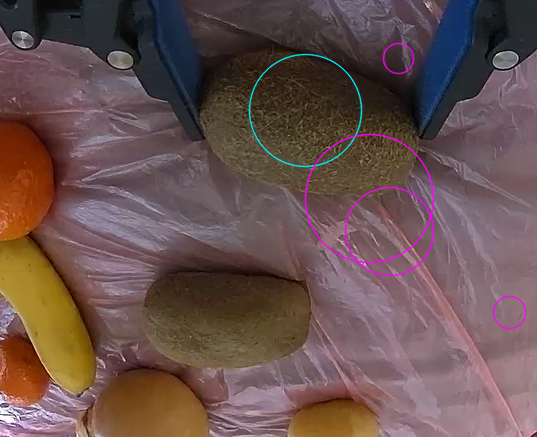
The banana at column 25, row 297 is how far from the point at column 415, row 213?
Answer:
They're about 17.4 centimeters apart.
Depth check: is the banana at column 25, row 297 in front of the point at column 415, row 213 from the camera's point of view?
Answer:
no
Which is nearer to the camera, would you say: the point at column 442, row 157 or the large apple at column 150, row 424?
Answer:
That's the point at column 442, row 157.
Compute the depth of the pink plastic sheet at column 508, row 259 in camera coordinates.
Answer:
Approximately 12.0 centimeters.
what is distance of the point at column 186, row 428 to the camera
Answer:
It's about 16.5 centimeters away.
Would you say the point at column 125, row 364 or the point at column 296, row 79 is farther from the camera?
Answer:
The point at column 125, row 364 is deeper.
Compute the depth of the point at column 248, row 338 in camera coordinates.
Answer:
The point at column 248, row 338 sits about 13.3 centimeters away.
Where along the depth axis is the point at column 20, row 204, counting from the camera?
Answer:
The depth is 11.4 centimeters.
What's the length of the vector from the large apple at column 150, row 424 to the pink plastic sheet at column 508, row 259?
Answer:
Estimated: 18.3 centimeters.
